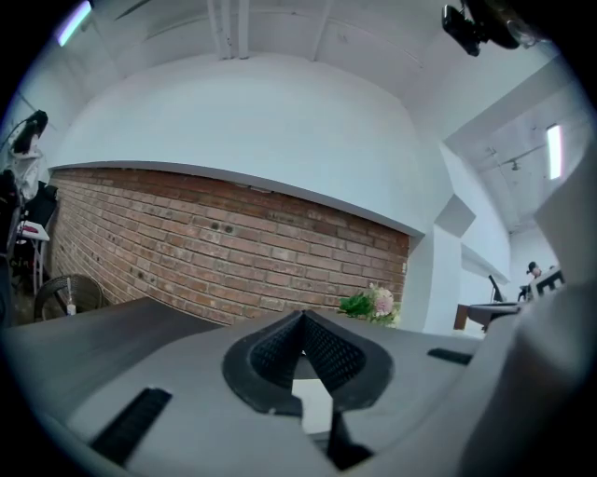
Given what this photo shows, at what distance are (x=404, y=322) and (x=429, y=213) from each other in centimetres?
68.9

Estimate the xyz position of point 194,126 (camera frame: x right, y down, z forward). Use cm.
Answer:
(-54.7, -59.3, 51.3)

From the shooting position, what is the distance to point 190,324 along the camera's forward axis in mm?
442

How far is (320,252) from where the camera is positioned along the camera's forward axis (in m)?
0.679

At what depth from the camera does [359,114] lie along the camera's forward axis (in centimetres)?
71.9

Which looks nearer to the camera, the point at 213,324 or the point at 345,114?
the point at 213,324

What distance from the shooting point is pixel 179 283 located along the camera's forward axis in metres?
0.534

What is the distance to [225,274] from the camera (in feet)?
1.918

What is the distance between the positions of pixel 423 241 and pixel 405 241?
0.387 ft

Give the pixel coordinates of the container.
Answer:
(313, 402)

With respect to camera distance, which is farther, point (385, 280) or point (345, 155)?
point (385, 280)

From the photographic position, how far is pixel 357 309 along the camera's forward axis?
18.77 inches

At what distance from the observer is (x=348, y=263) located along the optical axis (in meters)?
0.697

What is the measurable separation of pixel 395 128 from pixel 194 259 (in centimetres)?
154.9

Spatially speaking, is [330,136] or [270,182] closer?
[270,182]

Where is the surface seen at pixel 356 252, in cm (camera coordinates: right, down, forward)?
(30.4, 6.7, 71.5)

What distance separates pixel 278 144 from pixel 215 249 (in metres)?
0.561

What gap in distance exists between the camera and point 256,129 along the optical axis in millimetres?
566
